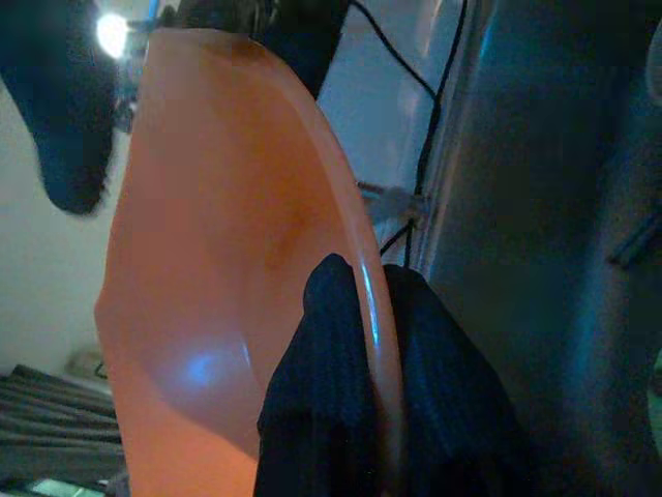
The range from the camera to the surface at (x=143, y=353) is 23.7 centimeters.
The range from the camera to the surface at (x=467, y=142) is 44.1 centimeters.
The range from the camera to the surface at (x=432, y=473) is 5.6 centimeters.
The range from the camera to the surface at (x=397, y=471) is 6.2 centimeters.
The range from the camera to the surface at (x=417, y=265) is 45.6 centimeters.
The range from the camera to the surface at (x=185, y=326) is 22.5 centimeters.
